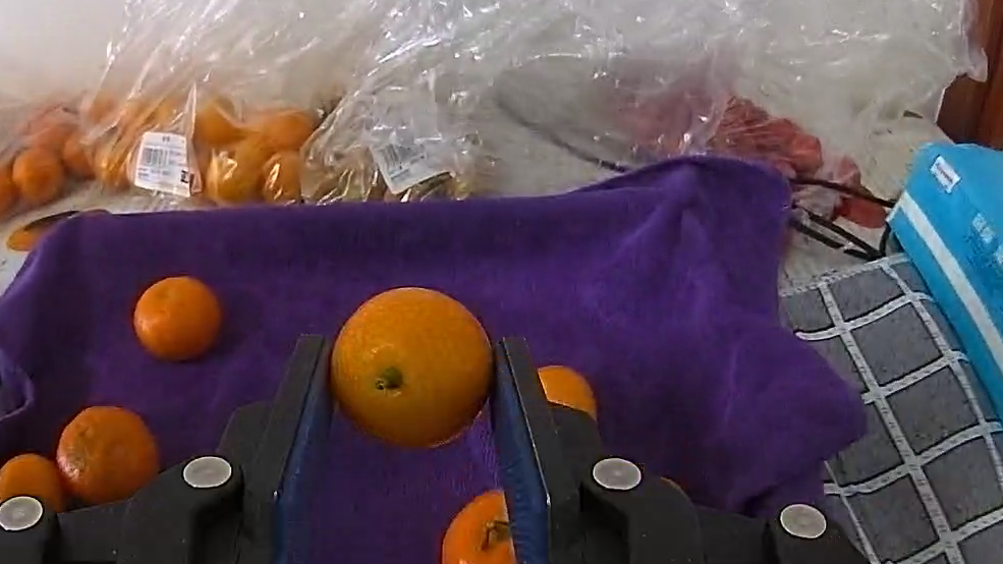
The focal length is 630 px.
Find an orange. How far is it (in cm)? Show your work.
Pixel: (413, 354)
Edges: (340, 330), (484, 402)
Span in the image = √((484 - 340)² + (402 - 330)²) = 161 px
Real span ≈ 2.9 cm
Depth = focal length × real span / span in the image = 630 × 2.9 / 161 = 11.3 cm
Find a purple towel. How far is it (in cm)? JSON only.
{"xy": [641, 281], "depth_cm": 26.5}
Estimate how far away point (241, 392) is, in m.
0.254
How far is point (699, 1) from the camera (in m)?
0.245
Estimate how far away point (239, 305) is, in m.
0.295
